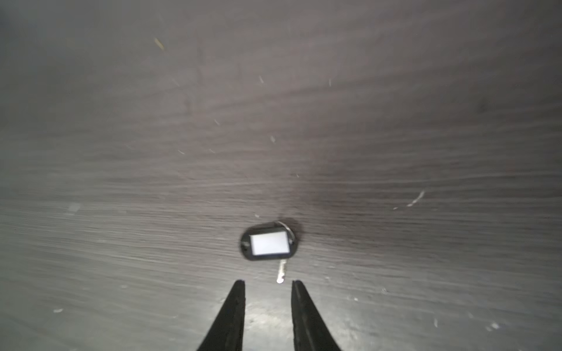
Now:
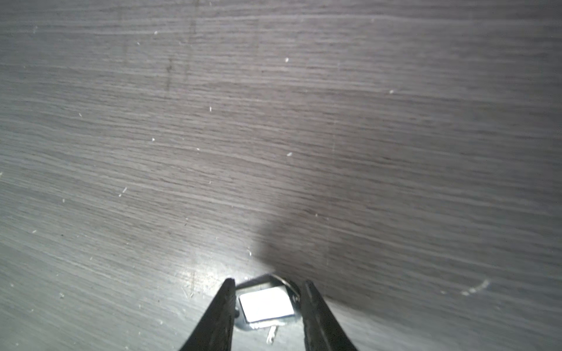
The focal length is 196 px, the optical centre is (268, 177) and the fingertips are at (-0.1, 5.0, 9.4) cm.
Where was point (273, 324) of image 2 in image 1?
[280, 263]
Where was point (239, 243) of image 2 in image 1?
[248, 210]
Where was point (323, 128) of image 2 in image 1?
[292, 116]
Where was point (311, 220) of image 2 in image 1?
[295, 180]
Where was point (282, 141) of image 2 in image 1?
[267, 132]
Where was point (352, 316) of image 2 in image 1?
[336, 244]
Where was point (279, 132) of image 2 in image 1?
[264, 126]
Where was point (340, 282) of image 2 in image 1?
[323, 220]
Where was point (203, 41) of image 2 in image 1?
[207, 81]
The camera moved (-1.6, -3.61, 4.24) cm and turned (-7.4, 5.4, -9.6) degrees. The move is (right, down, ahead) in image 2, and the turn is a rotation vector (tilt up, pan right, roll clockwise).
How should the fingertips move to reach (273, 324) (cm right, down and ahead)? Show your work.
Same point in image 1: (280, 263)
Lens distortion: small
Corrected for the turn = (280, 263) rotated by (7.4, -5.4, 9.6) degrees = (250, 234)
Disparity in y = 234 - 324 = -90 px
Pixels from centre = 234 - 177 = 57 px
Depth = (focal length · move down - pixels from centre · move ahead) / disparity = (196 · (-3.61) - 57 · 4.24) / (-90) = (-707.56 - 241.68) / (-90) = -949.24 / (-90) = 10.5 cm
Right of the camera ≈ 0.3 cm
Down from the camera ≈ 7.3 cm
Offset = (right, down, depth) - fingertips = (0.3, 7.3, 10.5) - (-0.1, 5.0, 9.4) = (0.4, 2.3, 1.1) cm
Would the fingertips close on that exact spot? no
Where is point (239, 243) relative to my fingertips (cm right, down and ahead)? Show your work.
Same point in image 1: (248, 210)
Lens distortion: small
Corrected for the turn = (248, 210) rotated by (7.4, -5.4, 9.6) degrees = (226, 179)
Disparity in y = 179 - 243 = -64 px
Pixels from centre = 179 - 177 = 2 px
Depth = (focal length · move down - pixels from centre · move ahead) / disparity = (196 · (-3.61) - 2 · 4.24) / (-64) = (-707.56 - 8.48) / (-64) = -716.04 / (-64) = 11.2 cm
Right of the camera ≈ -1.6 cm
Down from the camera ≈ 3.5 cm
Offset = (right, down, depth) - fingertips = (-1.6, 3.5, 11.2) - (-0.1, 5.0, 9.4) = (-1.5, -1.5, 1.8) cm
Would the fingertips close on that exact spot? no
